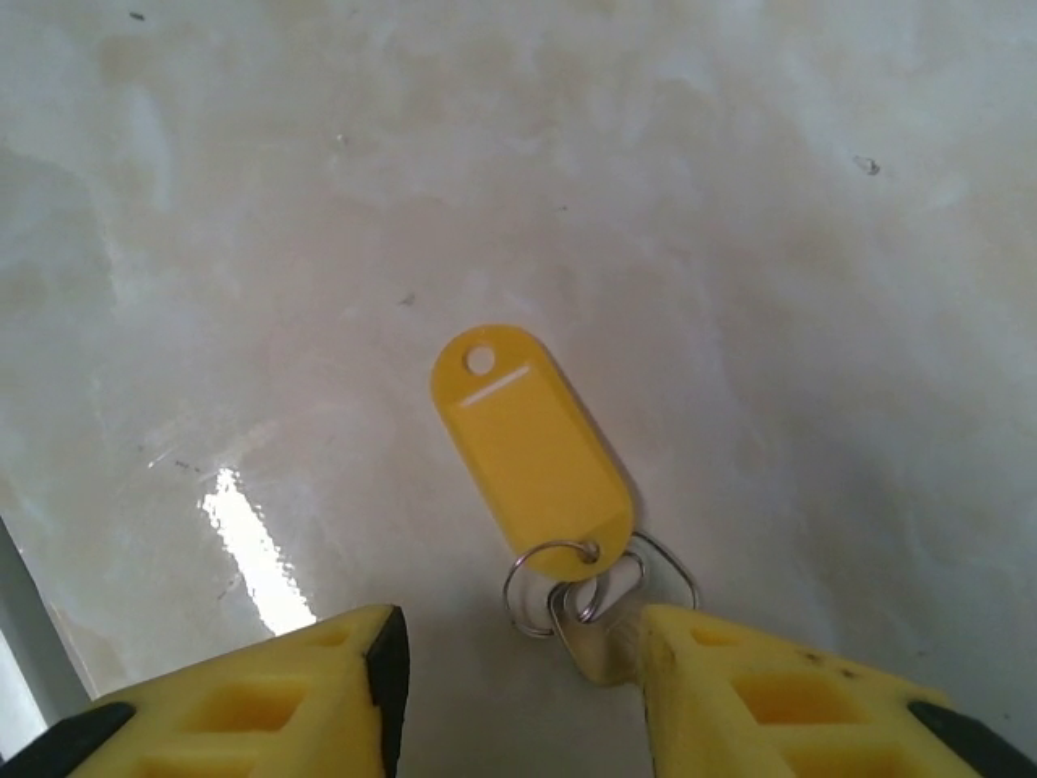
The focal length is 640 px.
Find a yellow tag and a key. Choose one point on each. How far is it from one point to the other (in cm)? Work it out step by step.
Yellow tag: at (527, 440), depth: about 10.9 cm
Key: at (603, 637), depth: about 10.8 cm
Offset across the image: about 3.6 cm
Depth offset = 10.9 - 10.8 = 0.1 cm
Distance = sqrt(offset across the image^2 + depth offset^2) = sqrt(3.6^2 + 0.1^2) = 3.6 cm
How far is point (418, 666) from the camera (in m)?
0.107
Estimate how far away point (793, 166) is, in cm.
12.7
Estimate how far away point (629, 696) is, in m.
0.107
